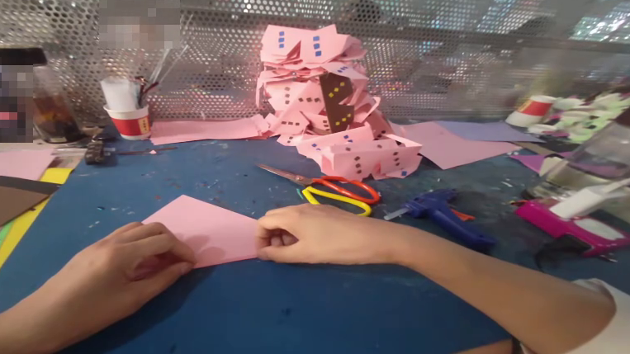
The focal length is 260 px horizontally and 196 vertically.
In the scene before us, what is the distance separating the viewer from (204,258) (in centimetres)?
24.7

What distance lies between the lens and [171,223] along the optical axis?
0.915 ft

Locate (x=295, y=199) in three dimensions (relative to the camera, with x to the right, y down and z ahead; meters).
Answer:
(-0.031, 0.042, 0.366)

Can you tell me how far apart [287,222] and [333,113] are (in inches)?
11.43

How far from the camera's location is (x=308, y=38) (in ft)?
1.387

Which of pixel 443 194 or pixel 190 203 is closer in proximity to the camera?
pixel 190 203

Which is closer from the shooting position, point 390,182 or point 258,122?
point 390,182

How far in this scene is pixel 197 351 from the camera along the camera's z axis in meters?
0.179

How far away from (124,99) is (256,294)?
0.431m

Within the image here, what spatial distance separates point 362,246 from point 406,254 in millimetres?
32

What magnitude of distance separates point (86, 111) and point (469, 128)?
91.9 centimetres

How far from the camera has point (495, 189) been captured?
49.6 centimetres

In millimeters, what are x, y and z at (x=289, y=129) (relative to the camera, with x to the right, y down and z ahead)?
(-55, -122, 503)

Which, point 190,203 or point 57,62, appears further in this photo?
point 57,62

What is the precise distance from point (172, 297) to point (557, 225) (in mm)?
464

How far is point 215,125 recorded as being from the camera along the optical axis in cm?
53.2

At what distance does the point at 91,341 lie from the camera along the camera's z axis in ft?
0.530

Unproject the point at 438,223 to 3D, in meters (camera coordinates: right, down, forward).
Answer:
(0.151, 0.078, 0.365)

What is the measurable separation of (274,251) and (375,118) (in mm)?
429

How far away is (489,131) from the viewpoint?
776mm

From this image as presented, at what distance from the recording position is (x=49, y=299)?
14.0 cm
